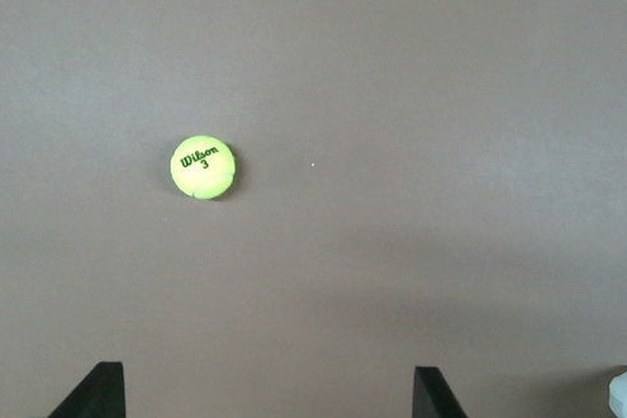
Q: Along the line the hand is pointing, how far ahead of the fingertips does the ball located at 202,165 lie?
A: about 13.9 inches
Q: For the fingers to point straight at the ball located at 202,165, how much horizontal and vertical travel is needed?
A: left: 3.6 inches / up: 3.0 inches
